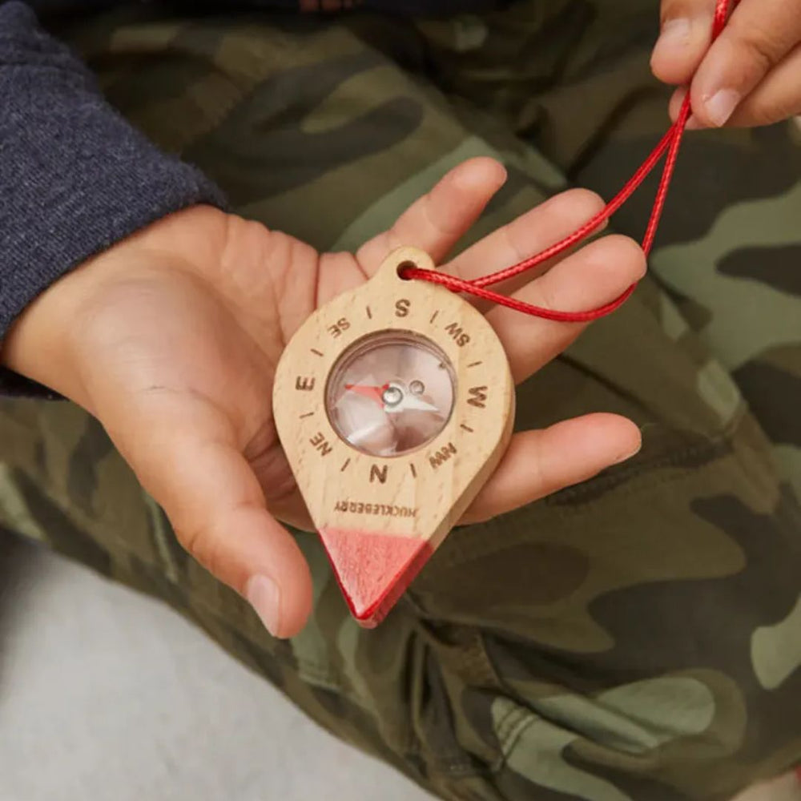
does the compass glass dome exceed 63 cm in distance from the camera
no
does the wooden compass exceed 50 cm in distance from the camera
no
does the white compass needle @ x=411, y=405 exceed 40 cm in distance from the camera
no
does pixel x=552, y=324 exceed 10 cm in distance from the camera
yes
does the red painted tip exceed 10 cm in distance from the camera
yes
